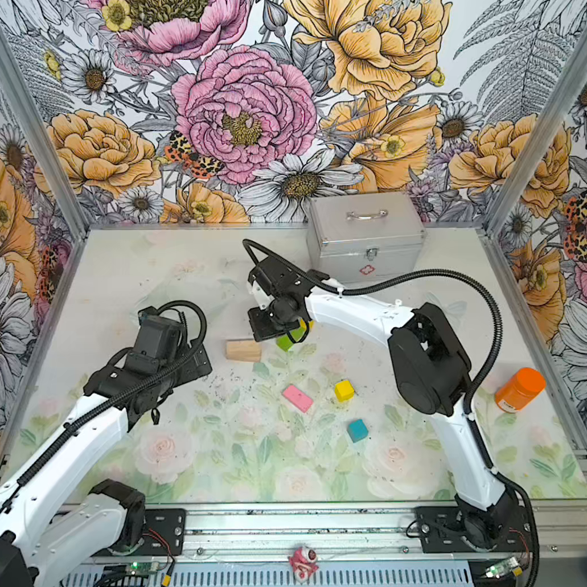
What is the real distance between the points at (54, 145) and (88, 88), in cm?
19.3
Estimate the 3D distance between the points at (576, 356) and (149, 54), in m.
1.127
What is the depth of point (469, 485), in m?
0.643
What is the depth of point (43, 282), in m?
1.078
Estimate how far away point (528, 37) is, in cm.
88.8
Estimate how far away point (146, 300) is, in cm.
108.0
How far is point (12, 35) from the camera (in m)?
0.872
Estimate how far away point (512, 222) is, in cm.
119.1
